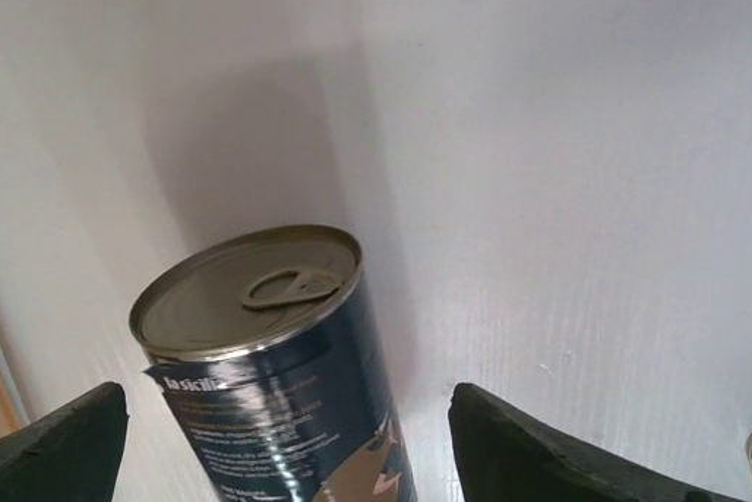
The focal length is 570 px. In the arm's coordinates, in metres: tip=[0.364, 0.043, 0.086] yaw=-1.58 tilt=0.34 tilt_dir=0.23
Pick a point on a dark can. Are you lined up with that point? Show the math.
Dark can: at (255, 332)
Going straight down, the gripper lands at: (290, 366)
Offset right in the picture ≈ -0.010 m
Offset up in the picture ≈ 0.007 m
Picture right, in the arm's axes = (cos(yaw), sin(yaw)) = (cos(-1.58), sin(-1.58)) = (-0.009, -1.000)
Picture up, in the arm's axes = (-sin(yaw), cos(yaw)) = (1.000, -0.009)
Move = offset right · picture right + offset up · picture up = -0.010 · (-0.009, -1.000) + 0.007 · (1.000, -0.009) = (0.007, 0.010) m
Target = tip + move = (0.364, 0.043) + (0.007, 0.010) = (0.371, 0.053) m
Distance to move = √(0.007² + 0.010²) = 0.012 m
Lined up (within 0.02 m)? 0.012 < 0.02, so yes
